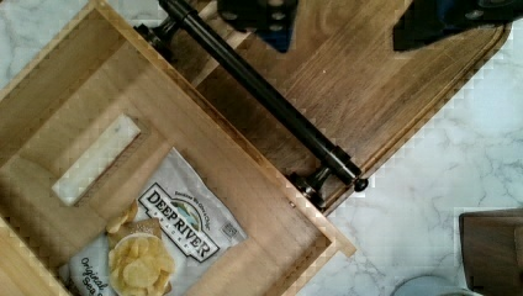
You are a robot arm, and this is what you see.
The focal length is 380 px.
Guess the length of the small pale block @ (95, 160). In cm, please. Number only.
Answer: 12
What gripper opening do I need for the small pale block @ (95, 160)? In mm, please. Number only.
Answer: 29
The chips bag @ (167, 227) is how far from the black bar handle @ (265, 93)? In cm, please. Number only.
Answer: 18
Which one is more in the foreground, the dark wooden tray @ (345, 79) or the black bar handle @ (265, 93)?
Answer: black bar handle
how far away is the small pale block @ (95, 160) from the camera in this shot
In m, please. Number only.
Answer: 0.42
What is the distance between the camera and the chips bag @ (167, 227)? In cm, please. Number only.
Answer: 41
